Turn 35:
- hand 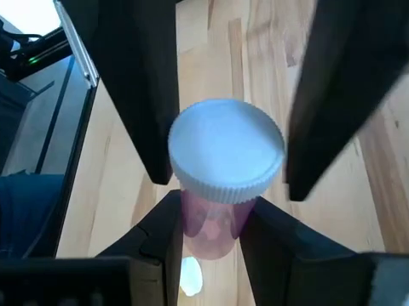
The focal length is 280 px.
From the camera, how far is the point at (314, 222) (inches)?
8.0
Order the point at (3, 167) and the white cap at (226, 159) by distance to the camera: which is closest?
white cap at (226, 159)
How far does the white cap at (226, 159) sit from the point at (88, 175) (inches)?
12.2
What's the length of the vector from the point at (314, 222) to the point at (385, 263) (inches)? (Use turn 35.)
7.0
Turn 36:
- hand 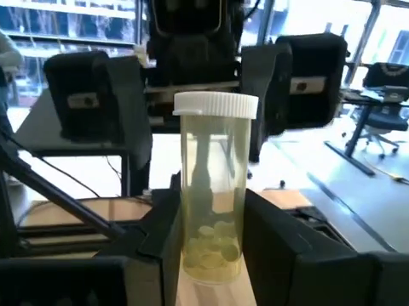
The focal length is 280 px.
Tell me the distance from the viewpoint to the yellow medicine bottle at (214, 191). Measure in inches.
3.6
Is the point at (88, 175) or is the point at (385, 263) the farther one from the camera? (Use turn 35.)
point at (88, 175)
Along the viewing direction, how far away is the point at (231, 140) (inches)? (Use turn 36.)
3.5
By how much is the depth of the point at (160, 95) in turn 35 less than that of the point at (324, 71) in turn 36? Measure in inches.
4.4
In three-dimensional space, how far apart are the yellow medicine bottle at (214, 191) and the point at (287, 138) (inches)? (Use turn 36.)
139.6
